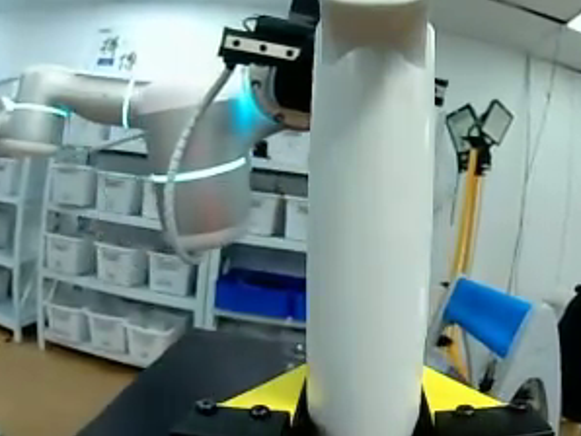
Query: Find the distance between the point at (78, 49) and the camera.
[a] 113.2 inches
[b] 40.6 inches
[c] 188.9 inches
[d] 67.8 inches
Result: a
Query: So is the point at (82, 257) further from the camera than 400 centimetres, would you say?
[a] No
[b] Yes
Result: a
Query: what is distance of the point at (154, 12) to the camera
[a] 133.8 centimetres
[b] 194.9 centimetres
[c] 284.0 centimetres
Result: c
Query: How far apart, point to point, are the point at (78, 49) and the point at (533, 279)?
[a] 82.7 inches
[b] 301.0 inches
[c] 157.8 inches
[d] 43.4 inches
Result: c
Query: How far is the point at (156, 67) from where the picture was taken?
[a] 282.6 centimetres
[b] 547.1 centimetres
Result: a
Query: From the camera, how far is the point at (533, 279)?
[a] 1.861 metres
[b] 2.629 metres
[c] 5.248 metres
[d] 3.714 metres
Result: b
